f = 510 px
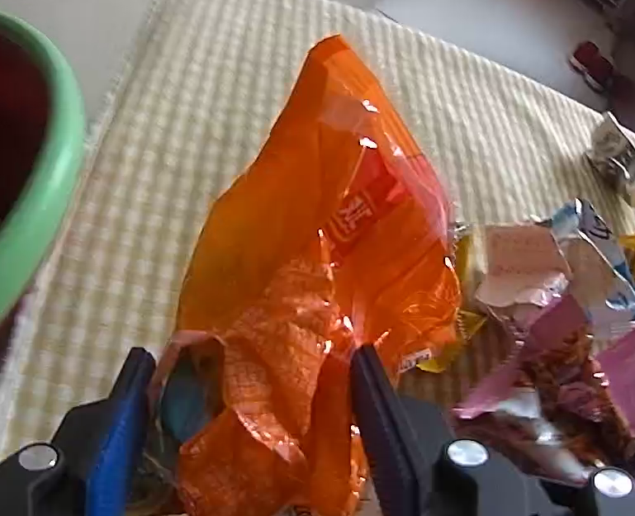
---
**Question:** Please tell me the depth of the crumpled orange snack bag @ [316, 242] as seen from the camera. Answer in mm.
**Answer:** 111 mm, roughly.

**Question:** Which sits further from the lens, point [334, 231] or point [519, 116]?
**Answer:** My answer is point [519, 116].

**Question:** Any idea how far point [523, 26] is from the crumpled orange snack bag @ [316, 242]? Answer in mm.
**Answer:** Somewhere around 1815 mm.

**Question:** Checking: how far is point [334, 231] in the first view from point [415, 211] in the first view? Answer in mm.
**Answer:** Just about 26 mm.

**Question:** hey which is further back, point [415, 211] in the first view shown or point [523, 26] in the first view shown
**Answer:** Point [523, 26] in the first view shown is more distant.

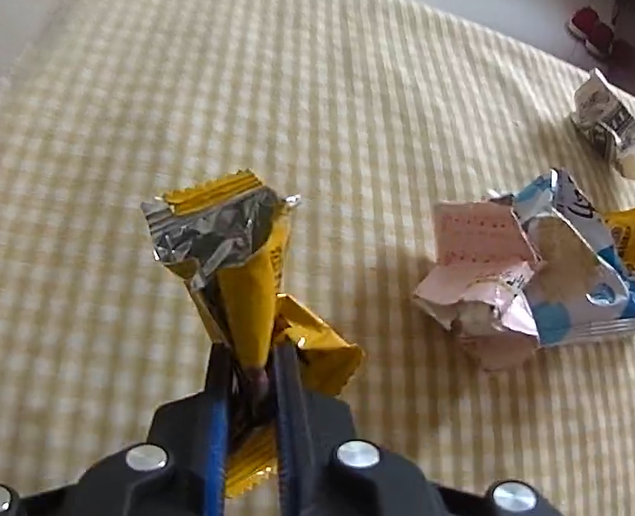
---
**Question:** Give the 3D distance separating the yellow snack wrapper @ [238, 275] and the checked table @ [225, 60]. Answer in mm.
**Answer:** About 190 mm.

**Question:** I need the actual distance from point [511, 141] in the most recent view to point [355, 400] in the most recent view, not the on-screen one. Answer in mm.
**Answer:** It's about 189 mm.

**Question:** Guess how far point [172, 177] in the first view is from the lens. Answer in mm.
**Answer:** Depth: 235 mm.

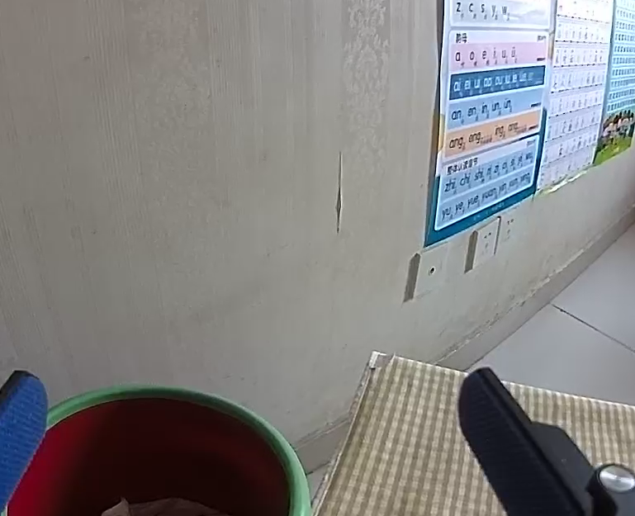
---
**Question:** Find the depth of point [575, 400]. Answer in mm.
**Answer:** Point [575, 400] sits about 461 mm away.

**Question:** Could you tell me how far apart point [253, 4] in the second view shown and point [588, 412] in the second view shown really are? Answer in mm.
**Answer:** ~293 mm

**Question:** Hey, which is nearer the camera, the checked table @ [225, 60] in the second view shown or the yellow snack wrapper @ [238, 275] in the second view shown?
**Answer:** The yellow snack wrapper is closest.

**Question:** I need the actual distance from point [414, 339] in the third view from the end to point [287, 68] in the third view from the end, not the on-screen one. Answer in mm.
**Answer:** Roughly 218 mm.

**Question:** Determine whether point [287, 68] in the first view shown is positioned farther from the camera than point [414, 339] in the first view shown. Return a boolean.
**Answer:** True

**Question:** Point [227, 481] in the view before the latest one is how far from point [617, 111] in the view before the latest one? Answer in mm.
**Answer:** Roughly 338 mm in a straight line.

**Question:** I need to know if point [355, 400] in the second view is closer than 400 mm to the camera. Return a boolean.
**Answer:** True

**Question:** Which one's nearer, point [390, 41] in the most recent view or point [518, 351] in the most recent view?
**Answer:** Point [390, 41] in the most recent view is closer.

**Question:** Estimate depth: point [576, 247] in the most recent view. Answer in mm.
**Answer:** The camera is 1414 mm from point [576, 247] in the most recent view.

